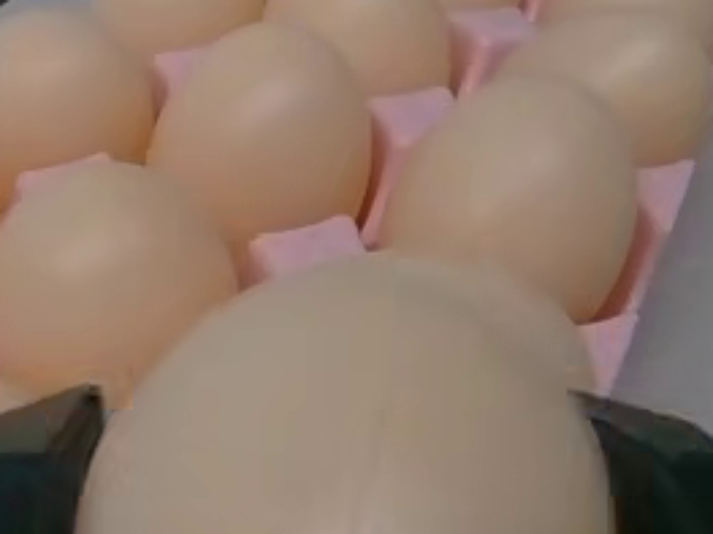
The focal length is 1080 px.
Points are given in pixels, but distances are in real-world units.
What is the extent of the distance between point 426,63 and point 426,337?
139 millimetres

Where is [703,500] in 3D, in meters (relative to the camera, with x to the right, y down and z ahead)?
(0.024, 0.017, 0.078)

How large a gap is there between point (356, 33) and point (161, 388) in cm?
13.8

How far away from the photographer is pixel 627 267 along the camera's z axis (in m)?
0.177

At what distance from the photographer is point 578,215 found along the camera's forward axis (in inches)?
6.49

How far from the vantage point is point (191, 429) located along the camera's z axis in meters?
0.076

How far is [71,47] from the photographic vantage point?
0.610 feet

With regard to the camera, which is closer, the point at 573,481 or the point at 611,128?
the point at 573,481

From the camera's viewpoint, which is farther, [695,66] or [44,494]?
[695,66]

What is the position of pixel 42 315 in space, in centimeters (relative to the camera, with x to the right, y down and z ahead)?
(-4.1, 0.6, 13.6)

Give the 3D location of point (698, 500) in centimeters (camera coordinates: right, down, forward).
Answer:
(2.4, 1.7, 7.8)

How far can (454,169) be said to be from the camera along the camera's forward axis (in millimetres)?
165

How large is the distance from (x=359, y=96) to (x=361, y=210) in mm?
19

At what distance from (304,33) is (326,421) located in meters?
0.123

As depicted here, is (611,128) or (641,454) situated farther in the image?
(611,128)

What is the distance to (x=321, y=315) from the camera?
3.27 inches

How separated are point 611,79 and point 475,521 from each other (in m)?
0.139

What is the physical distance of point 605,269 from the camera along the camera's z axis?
16.9cm

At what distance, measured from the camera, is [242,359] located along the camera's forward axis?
0.263ft

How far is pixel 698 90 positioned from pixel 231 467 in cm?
15.1

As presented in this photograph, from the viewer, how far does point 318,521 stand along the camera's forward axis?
0.069 meters
